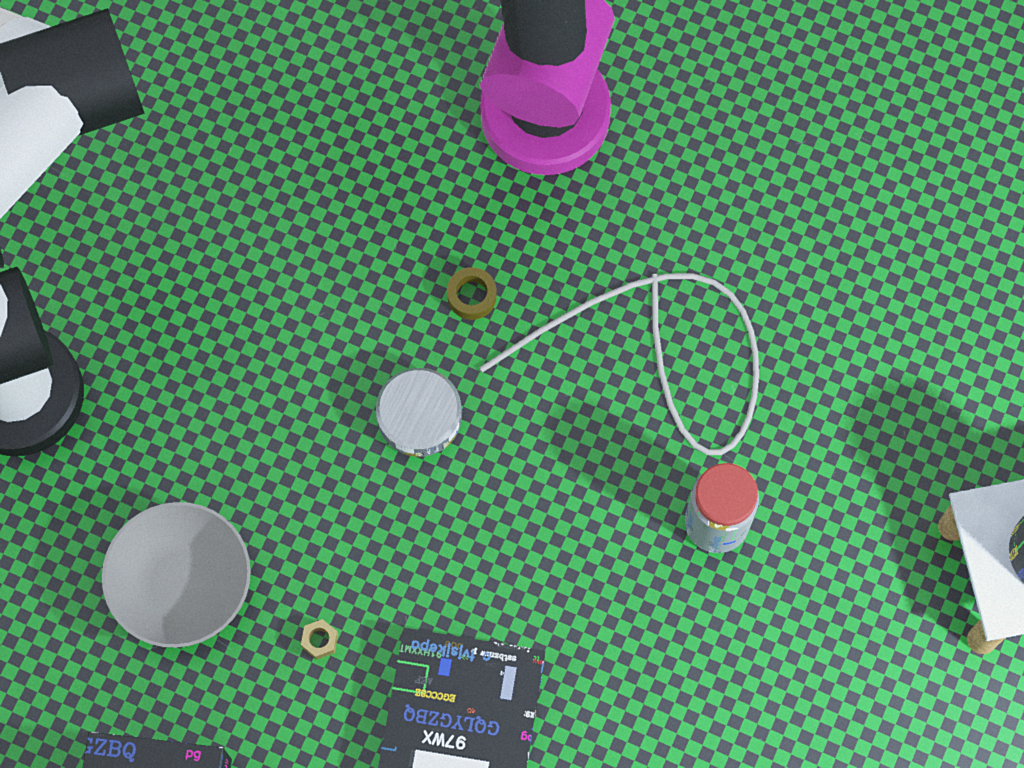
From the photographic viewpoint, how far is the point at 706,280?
95.43 inches

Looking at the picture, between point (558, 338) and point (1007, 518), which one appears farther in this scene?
point (558, 338)

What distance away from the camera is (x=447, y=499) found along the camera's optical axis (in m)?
2.36

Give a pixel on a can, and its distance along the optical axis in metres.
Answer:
(418,412), 2.350 metres

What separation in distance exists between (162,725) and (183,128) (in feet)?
2.06

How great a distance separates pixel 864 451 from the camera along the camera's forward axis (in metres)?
2.38

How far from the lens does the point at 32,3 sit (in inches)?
99.32

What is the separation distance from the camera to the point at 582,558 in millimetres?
2342

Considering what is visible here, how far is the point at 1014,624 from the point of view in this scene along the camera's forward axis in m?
2.23

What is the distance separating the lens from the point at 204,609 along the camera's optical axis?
232.1cm

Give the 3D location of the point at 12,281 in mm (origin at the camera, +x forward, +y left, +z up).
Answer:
(2181, 460, 94)

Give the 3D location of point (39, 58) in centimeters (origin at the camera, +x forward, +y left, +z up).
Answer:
(209.0, 41.7, 28.7)

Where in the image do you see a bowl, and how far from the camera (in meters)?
(176,574), 2.332 meters

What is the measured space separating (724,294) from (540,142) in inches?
9.67

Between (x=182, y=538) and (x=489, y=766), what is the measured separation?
0.38 m

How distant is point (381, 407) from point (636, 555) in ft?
0.96

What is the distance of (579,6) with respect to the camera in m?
2.21

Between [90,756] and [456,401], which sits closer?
[90,756]

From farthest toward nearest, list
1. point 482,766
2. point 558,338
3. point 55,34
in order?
point 558,338, point 482,766, point 55,34
